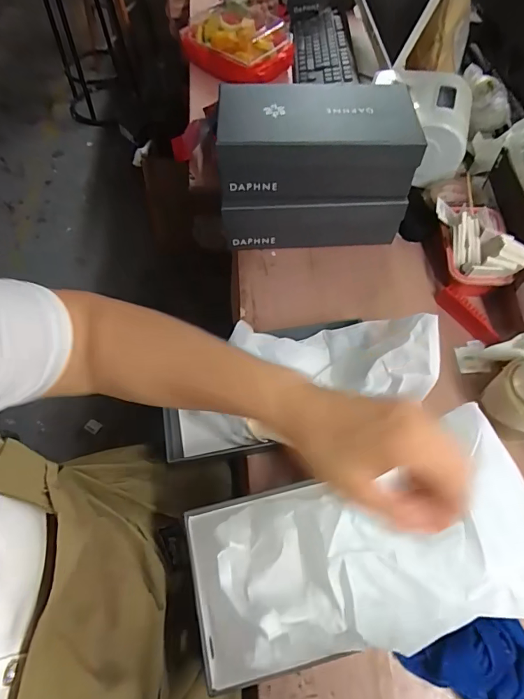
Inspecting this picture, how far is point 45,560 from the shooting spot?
26.6cm

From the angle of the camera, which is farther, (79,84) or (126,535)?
(79,84)

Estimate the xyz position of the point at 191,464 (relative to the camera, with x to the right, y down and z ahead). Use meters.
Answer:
(-0.092, 0.151, 0.562)

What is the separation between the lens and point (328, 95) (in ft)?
2.11

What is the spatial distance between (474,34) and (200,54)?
601mm

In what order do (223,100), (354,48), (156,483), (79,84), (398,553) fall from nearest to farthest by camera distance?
(398,553), (156,483), (223,100), (354,48), (79,84)

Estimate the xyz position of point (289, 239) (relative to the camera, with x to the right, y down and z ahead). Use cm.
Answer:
(4.7, -18.9, 73.5)

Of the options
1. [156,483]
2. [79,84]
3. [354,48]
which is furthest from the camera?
[79,84]

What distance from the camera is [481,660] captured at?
0.42 metres

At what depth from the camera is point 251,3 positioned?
3.684 feet

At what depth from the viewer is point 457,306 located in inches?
26.31

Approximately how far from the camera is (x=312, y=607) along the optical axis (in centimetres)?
36.5

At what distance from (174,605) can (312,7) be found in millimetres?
1370

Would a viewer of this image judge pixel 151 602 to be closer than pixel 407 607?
No

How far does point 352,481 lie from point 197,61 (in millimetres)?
1055

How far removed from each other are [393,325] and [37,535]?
47.8 centimetres

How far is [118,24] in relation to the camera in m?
1.98

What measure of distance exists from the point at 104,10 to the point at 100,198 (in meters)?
0.86

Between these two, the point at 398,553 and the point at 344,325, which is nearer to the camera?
the point at 398,553

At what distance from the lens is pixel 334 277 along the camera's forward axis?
2.334 feet

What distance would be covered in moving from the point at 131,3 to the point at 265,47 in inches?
54.74

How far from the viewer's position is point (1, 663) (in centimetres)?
22.8

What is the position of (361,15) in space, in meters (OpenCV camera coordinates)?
(0.244, -0.820, 1.048)
